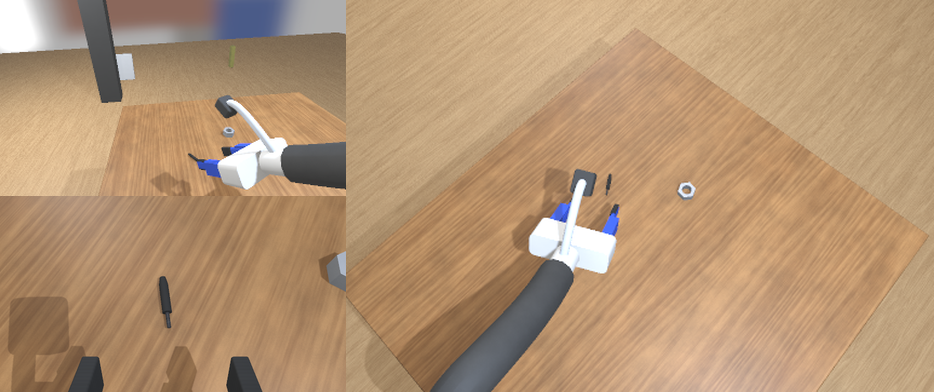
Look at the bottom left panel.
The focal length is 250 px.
How much is the distance from the point at (340,359) to the plug @ (165,299)? Give it in m.
Answer:
0.147
Depth of the point at (340,359) from the viewer? Give it in m.
Answer:
0.203
quick q: the point at (81,252) under 0.6 meters from the cam?
Answer:
yes
Which would the camera see as farther away: the point at (192,223) or the plug @ (165,299)?
Answer:
point at (192,223)
Give me the range from the camera to the point at (297,387). Give it in m.
Answer:
0.194
Estimate the true distance between the point at (297,387) and the point at (81,252). Give it in m.
Answer:
0.223
